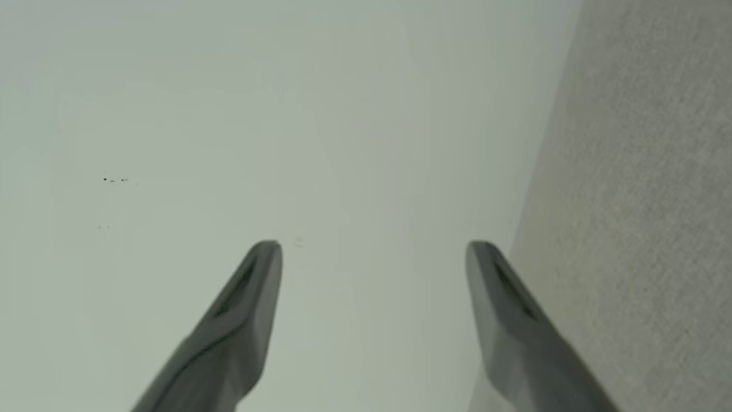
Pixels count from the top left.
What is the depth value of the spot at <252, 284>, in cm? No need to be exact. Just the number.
9
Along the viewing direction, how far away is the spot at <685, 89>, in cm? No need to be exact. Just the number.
21
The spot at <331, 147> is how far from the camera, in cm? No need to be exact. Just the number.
62
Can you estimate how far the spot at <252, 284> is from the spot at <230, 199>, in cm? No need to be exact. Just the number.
60
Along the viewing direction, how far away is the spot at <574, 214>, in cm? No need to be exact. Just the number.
31
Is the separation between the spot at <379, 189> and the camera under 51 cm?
Nope.
